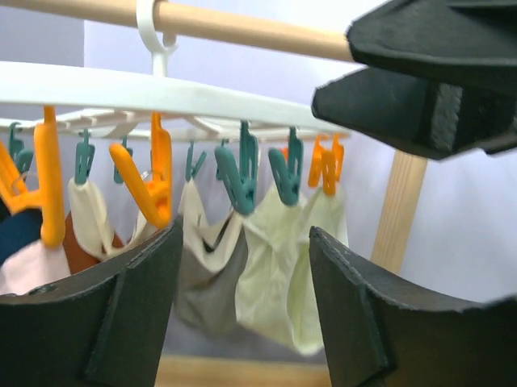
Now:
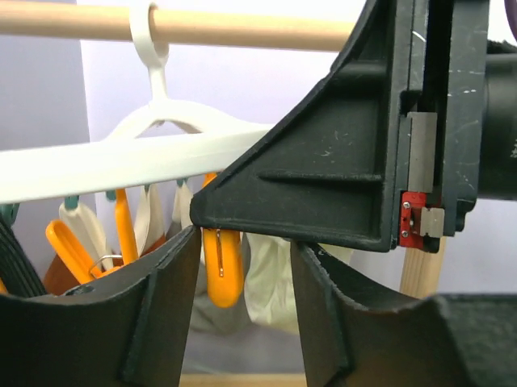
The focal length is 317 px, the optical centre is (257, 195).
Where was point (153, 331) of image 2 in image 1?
on the gripper
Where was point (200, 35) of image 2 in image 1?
[201, 29]
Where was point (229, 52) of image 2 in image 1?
[226, 51]
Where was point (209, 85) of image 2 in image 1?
[204, 80]
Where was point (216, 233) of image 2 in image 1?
moved
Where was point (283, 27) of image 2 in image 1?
[277, 31]
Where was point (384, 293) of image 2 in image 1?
on the gripper
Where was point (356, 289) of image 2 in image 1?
on the gripper
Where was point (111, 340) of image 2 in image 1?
on the gripper
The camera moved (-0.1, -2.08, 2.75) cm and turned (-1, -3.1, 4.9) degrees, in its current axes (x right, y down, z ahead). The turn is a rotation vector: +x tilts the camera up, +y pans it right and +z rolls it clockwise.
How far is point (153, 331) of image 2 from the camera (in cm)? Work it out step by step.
In image 1: it moves with the camera, so can't triangulate
Depth ≈ 8.3 cm
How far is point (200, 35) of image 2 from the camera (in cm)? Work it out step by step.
In image 1: (201, 29)
Lens distortion: small
Corrected for the turn = (201, 29) rotated by (1, 3.1, -4.9) degrees = (204, 28)
Shift in y = 28 - 35 = -7 px, too small to triangulate
Depth ≈ 28.5 cm
